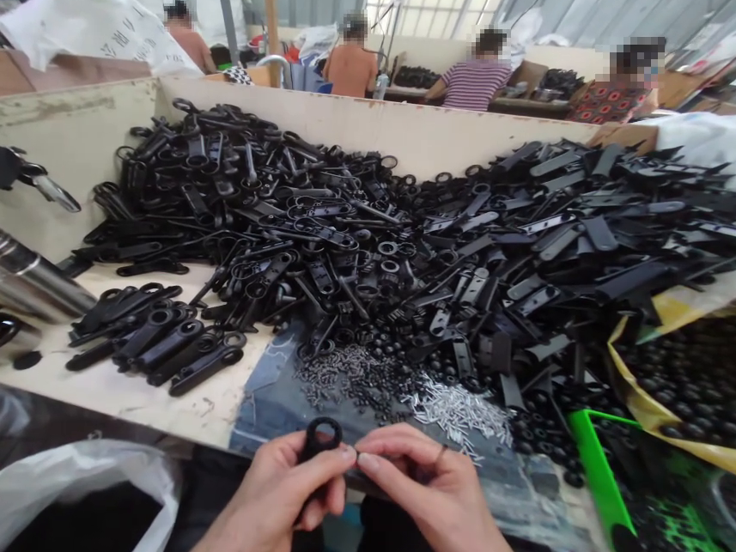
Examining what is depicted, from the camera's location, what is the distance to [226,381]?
325mm

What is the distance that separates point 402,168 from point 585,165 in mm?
267

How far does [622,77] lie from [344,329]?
93.84 inches

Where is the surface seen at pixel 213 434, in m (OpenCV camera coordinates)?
(-0.168, 0.228, 0.283)

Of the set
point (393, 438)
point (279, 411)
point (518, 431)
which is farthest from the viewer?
point (518, 431)

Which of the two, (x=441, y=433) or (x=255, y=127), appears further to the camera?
(x=255, y=127)

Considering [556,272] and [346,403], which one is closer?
[346,403]

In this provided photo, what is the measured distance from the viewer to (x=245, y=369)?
13.42 inches

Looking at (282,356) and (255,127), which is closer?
(282,356)

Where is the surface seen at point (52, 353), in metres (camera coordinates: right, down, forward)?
(-0.409, 0.135, 0.292)

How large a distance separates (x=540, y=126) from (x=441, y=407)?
0.551 metres

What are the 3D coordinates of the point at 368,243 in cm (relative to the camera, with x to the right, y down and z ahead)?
(-0.3, -7.1, 44.3)

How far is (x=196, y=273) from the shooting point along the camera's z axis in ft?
1.421

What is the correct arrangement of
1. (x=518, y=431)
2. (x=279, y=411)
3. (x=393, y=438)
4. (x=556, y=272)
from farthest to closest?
(x=556, y=272) → (x=518, y=431) → (x=279, y=411) → (x=393, y=438)

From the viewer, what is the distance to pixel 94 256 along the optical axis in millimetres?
372

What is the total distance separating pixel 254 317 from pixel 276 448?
197 millimetres

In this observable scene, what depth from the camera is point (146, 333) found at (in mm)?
304

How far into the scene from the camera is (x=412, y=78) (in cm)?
207.0

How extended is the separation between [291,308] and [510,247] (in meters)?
0.346

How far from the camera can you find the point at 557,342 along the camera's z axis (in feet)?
1.359

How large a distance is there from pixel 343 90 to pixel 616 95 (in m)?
1.559

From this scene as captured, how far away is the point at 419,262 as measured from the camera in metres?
0.424

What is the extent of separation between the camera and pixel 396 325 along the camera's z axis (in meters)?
0.415
